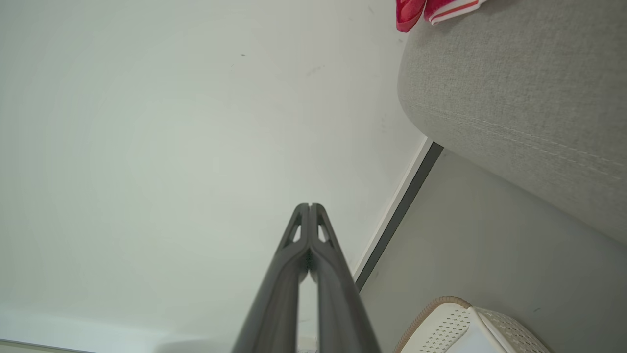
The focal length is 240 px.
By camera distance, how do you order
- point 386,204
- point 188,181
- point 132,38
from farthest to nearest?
point 386,204
point 188,181
point 132,38

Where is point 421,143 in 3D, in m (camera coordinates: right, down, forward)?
(0.312, -0.149, 0.674)

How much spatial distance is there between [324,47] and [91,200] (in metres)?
0.75

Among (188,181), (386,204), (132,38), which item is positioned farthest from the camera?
(386,204)

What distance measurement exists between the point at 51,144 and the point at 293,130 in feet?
2.03

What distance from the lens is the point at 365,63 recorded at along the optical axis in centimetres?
56.7

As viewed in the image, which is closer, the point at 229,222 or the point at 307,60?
the point at 307,60

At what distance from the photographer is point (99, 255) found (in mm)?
739

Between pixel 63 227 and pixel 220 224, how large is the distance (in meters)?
0.46

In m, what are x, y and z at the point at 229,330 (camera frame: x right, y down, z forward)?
(-0.334, 0.545, 0.955)

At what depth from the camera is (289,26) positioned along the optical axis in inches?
20.42

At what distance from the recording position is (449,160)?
2.222ft

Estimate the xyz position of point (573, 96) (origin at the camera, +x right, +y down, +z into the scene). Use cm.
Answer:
(16.0, -6.1, 13.4)

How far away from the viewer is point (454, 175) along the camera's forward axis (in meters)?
0.65

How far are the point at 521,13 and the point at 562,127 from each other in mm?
90

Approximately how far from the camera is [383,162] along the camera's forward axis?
0.69 metres

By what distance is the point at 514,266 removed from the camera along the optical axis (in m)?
0.45

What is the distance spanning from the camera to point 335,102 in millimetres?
602

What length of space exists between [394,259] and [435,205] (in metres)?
0.24

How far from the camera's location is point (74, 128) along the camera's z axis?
56.7cm

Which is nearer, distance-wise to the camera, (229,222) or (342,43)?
(342,43)

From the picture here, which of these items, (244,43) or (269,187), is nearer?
(244,43)

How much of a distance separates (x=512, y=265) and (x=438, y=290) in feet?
0.66
